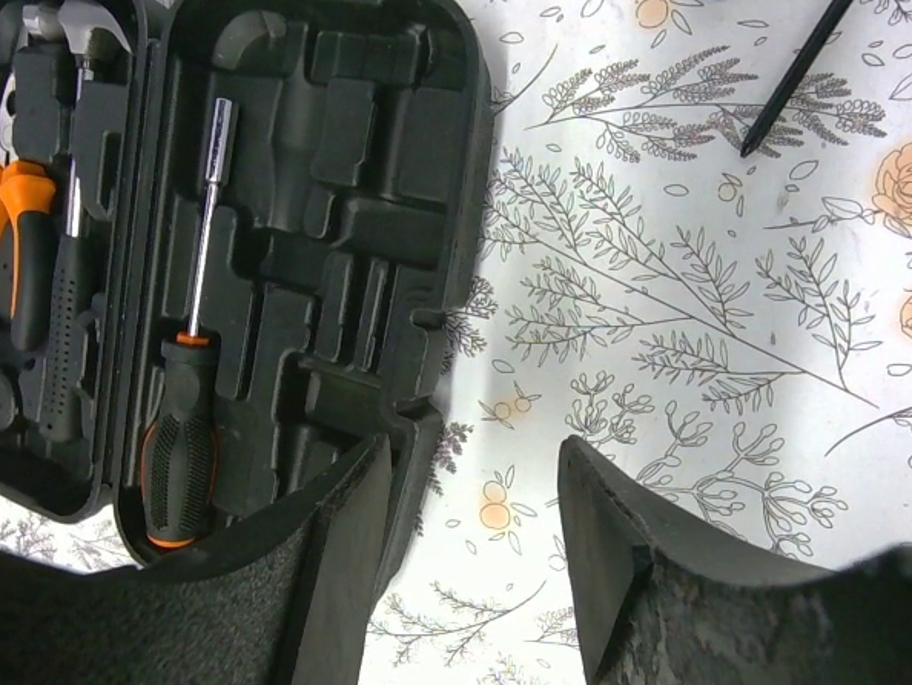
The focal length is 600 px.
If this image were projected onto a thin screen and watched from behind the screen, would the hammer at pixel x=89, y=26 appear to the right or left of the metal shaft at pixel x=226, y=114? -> right
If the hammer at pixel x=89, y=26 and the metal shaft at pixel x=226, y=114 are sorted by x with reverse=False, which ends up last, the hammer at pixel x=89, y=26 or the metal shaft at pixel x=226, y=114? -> the metal shaft
